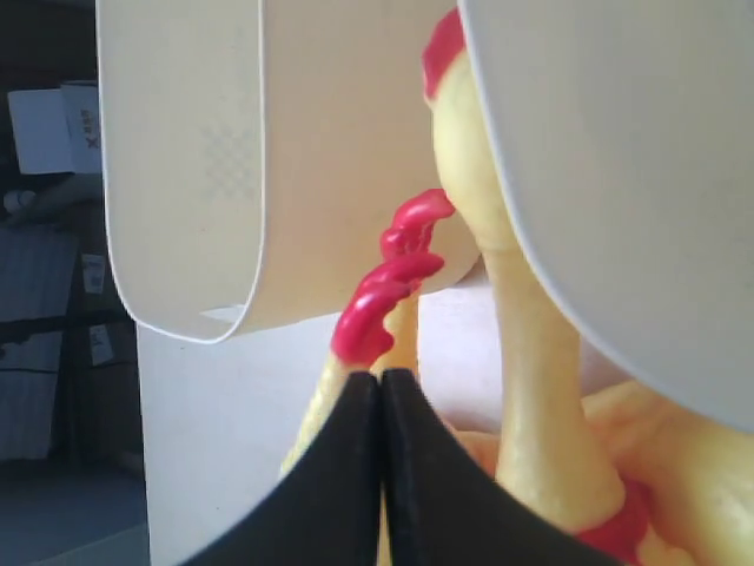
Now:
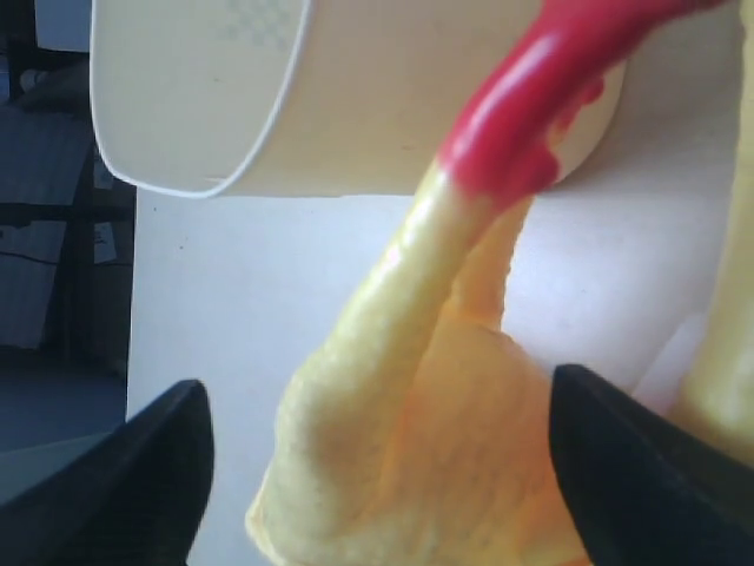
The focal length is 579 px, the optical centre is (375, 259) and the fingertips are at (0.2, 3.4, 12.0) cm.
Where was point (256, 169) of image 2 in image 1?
[245, 323]
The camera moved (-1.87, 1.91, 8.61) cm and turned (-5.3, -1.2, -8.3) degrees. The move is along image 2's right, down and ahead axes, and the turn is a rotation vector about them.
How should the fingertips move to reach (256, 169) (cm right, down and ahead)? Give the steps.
Same point in image 1: (245, 323)
Lens distortion: small
Corrected for the turn = (245, 323) rotated by (5.3, 1.2, 8.3) degrees = (254, 251)
Shift in y = 251 - 169 = 82 px
Pixels from centre = 251 - 259 = -8 px
Depth = (focal length * move down - pixels from centre * move ahead) / shift = (579 * 1.91 - (-8) * 8.61) / 82 = (1105.89 - (-68.88)) / 82 = 1174.77 / 82 = 14.3 cm
Right of the camera = (x - centre x) * depth / focal length = (256 - 375) * 14.3 / 579 = -2.9 cm
Down from the camera = (y - centre y) * depth / focal length = (169 - 259) * 14.3 / 579 = -2.2 cm
Offset = (right, down, depth) - fingertips = (-2.9, -2.2, 14.3) - (0.2, 3.4, 12.0) = (-3.1, -5.6, 2.3) cm
Between the fingers? no
